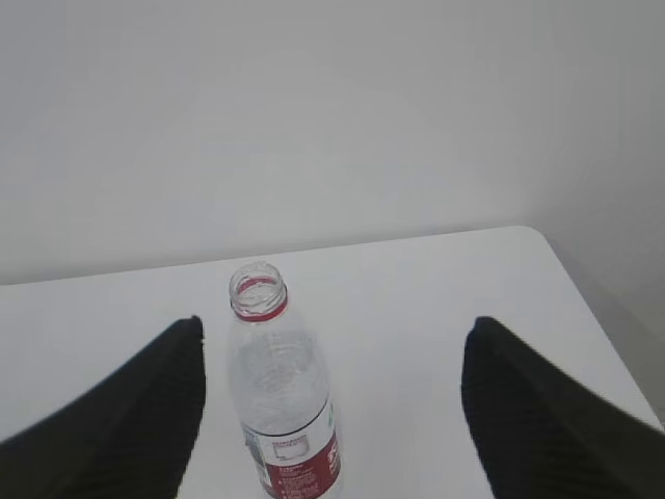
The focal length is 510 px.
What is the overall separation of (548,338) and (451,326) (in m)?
0.092

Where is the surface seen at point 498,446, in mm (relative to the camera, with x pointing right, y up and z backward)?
(31, -41, -97)

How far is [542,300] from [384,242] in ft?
0.622

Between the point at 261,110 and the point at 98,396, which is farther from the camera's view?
the point at 261,110

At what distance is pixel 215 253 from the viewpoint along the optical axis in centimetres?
63.9

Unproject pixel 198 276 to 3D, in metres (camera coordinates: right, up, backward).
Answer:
(-0.162, -0.054, -0.609)

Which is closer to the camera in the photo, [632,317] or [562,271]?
[562,271]

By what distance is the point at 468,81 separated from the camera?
0.509 m

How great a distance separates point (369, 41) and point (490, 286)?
0.287 meters

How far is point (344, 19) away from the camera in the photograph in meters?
0.456

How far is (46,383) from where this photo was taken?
50.8 cm

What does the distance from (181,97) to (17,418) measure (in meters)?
0.339

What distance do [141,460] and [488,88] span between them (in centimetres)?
50.5

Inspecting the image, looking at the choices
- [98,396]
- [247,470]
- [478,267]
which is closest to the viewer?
[98,396]

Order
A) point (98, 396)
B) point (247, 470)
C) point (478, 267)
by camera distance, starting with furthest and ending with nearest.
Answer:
point (478, 267) > point (247, 470) > point (98, 396)

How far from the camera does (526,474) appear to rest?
86mm

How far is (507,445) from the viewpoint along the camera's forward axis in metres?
0.093

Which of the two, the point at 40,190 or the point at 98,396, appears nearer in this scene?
the point at 98,396

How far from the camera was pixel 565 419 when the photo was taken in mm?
76

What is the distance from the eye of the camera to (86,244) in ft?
2.021

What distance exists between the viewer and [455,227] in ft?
2.101

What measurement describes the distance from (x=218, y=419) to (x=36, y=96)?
0.347 metres

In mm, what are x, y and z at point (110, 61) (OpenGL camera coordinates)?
(-205, 154, -470)
